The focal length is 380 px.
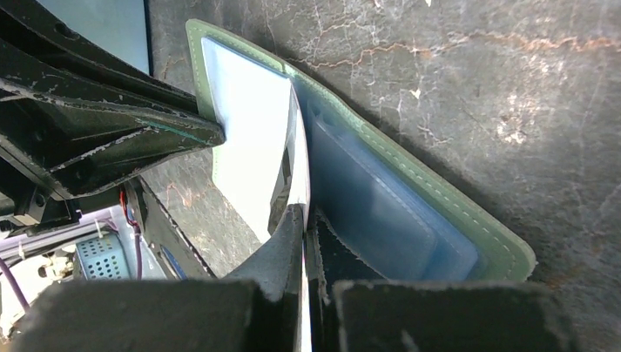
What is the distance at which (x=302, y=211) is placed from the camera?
132 mm

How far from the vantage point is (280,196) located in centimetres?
17.4

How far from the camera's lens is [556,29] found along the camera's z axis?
0.071m

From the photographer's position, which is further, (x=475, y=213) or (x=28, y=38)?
(x=28, y=38)

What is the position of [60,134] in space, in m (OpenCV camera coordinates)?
(-0.117, -0.019, 0.174)

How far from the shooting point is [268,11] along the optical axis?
145mm

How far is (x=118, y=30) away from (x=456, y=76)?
24.9cm

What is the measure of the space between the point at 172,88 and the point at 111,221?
30.78 inches

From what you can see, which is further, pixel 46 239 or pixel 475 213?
pixel 46 239

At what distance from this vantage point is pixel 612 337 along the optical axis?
7.9 cm

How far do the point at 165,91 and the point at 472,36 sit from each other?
0.146 meters

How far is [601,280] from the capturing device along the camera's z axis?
0.253ft

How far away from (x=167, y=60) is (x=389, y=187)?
0.675 ft

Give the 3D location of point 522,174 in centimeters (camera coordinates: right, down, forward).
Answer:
(4.8, 0.0, 8.4)

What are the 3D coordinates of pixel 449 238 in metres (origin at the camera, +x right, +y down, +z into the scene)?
(0.038, 0.017, 0.102)

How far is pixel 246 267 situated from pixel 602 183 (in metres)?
0.075

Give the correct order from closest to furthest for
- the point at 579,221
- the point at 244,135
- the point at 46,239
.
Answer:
the point at 579,221 < the point at 244,135 < the point at 46,239

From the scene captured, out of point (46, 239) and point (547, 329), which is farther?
point (46, 239)

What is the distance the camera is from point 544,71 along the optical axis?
0.075 meters

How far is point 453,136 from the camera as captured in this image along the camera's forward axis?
9.5 centimetres

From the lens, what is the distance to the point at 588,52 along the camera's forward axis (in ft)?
0.223

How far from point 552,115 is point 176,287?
77 millimetres

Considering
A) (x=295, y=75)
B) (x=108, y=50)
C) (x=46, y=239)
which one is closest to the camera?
(x=295, y=75)
